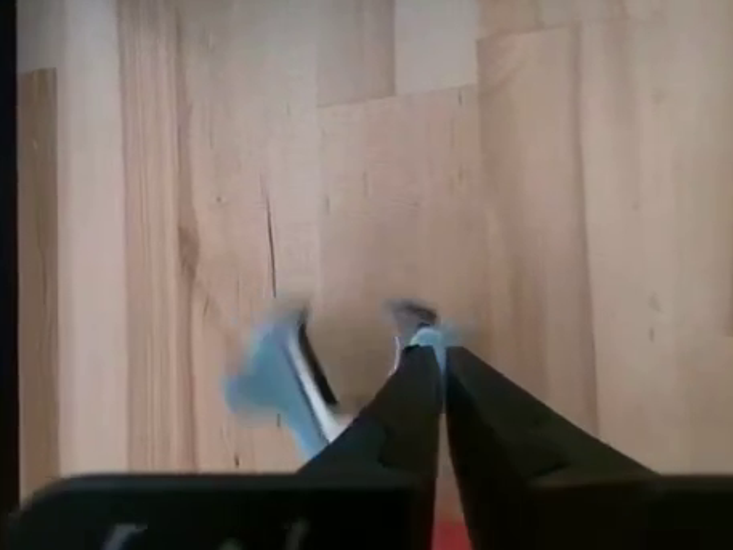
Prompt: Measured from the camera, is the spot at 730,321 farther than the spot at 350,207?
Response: No.

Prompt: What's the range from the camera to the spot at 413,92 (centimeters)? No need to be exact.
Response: The spot at 413,92 sits about 14 centimeters away.

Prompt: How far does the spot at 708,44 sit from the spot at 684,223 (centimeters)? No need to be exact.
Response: Roughly 4 centimeters.

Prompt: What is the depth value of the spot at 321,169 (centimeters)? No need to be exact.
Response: Maybe 15 centimeters.

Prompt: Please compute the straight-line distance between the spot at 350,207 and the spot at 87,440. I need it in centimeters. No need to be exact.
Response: Straight line: 11 centimeters.

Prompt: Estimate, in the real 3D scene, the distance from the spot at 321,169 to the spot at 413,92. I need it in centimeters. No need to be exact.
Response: Best guess: 3 centimeters.

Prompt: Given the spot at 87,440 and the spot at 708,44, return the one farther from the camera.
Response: The spot at 87,440, it's more distant.

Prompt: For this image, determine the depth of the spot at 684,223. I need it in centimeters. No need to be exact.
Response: Looks like 12 centimeters.

